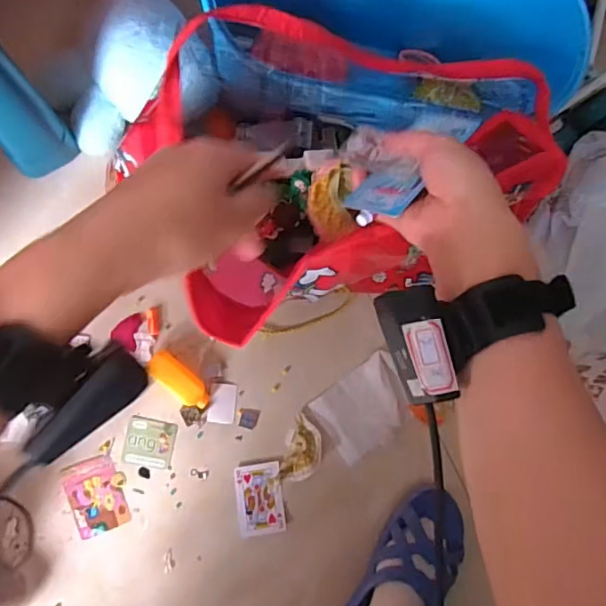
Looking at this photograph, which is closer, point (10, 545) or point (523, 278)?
point (523, 278)

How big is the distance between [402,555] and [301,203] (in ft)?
1.462

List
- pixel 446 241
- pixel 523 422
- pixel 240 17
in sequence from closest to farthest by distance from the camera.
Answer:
pixel 523 422 < pixel 446 241 < pixel 240 17

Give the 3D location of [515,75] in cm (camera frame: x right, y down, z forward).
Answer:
(20.5, -22.1, 52.0)

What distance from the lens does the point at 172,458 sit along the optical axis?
64.8 cm

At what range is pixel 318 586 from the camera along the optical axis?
2.195 ft

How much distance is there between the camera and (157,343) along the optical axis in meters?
0.645

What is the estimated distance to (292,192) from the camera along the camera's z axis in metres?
0.553

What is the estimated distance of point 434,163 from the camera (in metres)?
0.370

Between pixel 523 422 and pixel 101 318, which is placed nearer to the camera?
pixel 523 422

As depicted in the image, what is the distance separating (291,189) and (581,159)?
0.385 meters

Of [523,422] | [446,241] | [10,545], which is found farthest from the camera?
[10,545]

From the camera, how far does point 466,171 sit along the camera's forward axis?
0.354 m

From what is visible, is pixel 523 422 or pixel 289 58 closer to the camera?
pixel 523 422

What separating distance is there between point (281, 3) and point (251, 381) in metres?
0.451

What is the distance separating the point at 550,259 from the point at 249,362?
1.357 ft

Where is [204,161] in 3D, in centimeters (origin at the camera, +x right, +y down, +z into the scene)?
(-5.2, -7.5, 27.6)

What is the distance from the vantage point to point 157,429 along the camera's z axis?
0.645 metres

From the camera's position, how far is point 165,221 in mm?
249

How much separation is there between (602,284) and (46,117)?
657mm

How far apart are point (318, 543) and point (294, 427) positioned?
0.483ft

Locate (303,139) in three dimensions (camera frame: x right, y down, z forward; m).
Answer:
(0.000, -0.176, 0.569)

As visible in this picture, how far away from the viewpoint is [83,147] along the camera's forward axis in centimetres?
62.3
